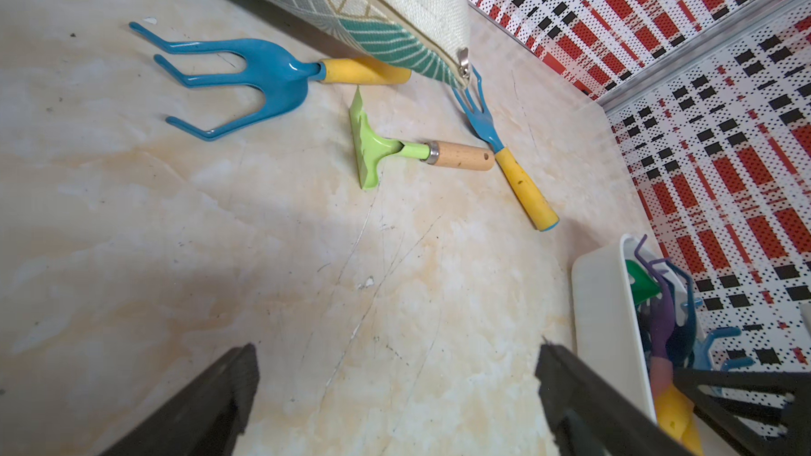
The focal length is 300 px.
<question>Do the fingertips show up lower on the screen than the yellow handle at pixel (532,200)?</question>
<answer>yes</answer>
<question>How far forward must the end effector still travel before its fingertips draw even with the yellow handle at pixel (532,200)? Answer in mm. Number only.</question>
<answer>245</answer>
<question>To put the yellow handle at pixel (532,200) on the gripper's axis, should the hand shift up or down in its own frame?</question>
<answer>down</answer>
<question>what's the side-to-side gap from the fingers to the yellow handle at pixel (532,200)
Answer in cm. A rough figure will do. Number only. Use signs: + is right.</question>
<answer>16</answer>
